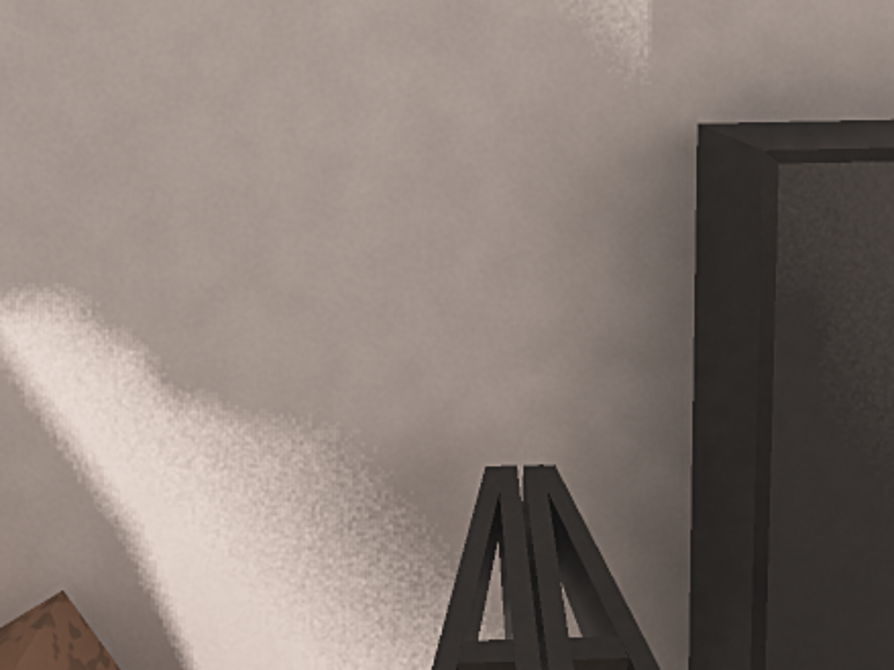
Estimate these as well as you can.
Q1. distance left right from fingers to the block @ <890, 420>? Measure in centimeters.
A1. Probably 3.4 cm right.

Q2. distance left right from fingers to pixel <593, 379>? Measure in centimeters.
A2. Probably 1.0 cm right.

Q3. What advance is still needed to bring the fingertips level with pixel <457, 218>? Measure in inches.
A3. About 0.9 in, forward only.

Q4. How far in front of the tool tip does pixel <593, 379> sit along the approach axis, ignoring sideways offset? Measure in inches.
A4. Something like 0.6 in.

